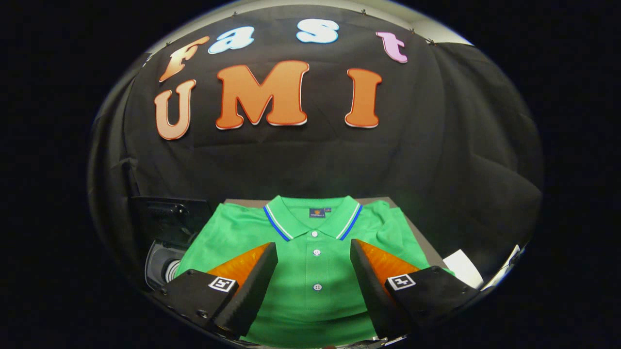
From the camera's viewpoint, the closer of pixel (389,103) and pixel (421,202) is pixel (389,103).
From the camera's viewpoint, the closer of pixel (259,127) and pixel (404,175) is pixel (259,127).
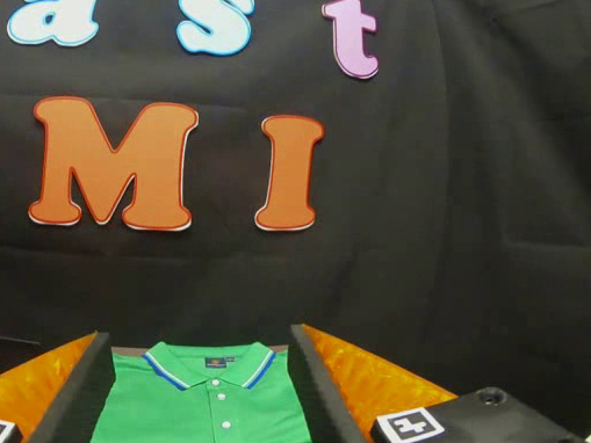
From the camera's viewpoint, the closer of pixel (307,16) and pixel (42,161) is pixel (42,161).
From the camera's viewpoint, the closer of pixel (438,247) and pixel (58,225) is pixel (58,225).
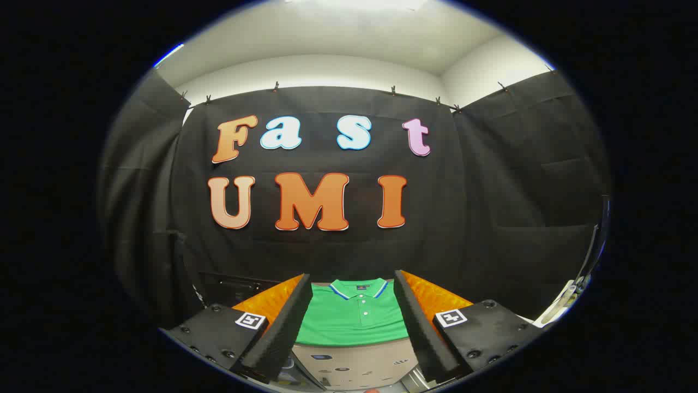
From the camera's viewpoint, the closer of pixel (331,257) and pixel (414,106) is pixel (331,257).
